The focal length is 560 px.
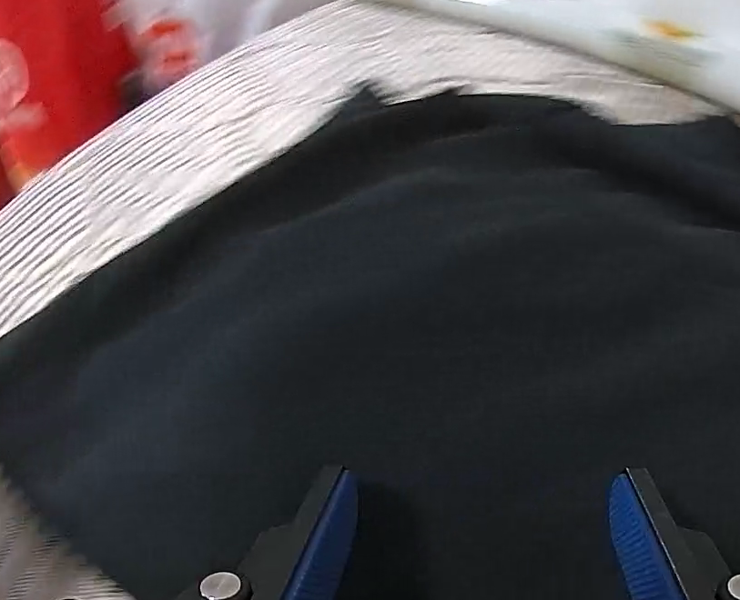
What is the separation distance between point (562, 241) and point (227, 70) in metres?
0.224

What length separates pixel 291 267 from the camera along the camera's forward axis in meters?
0.174

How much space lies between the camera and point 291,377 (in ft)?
0.472

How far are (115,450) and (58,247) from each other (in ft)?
0.346

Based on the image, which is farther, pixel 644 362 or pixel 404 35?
pixel 404 35

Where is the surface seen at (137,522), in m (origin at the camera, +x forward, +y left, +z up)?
(0.124, 0.061, -0.053)

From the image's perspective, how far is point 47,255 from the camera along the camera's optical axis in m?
0.199

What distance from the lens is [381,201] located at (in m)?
0.194

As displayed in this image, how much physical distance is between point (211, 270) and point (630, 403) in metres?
0.137

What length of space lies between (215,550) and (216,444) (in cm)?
2.7

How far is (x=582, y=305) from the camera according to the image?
15.3 centimetres

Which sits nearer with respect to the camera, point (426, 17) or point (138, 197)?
point (138, 197)

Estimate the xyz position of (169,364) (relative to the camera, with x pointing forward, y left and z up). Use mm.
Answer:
(156, 59, -17)

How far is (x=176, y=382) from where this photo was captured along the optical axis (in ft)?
0.493

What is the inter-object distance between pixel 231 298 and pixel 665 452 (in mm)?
131

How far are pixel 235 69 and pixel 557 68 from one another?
18.9 cm

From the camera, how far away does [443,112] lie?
9.33 inches

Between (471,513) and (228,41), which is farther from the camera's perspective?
(228,41)

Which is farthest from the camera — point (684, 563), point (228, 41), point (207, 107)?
point (228, 41)

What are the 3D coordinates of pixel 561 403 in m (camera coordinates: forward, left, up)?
(0.134, -0.048, -0.026)

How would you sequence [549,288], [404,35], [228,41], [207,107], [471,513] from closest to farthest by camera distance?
[471,513] → [549,288] → [207,107] → [404,35] → [228,41]

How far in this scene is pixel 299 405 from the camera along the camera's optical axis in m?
0.139

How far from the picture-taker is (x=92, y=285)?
0.178m
